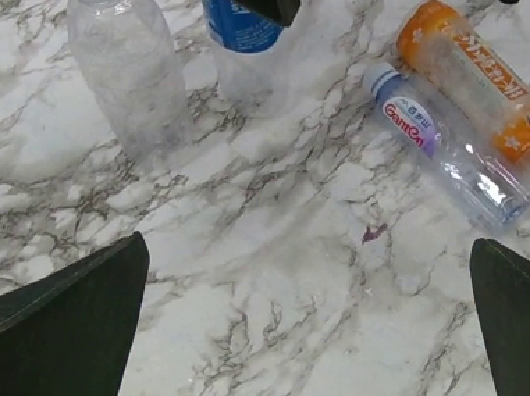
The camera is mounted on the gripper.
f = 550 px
- can you tell me if the blue label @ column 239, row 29 is down or up from the blue-labelled bottle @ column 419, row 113 in the picture?
= up
- Considering only horizontal position, should the blue-labelled bottle be moved right or left to be centred in the frame?
= left
- The blue-labelled bottle is fixed in place; which horizontal direction should the blue label be shifted to reach it?
= right
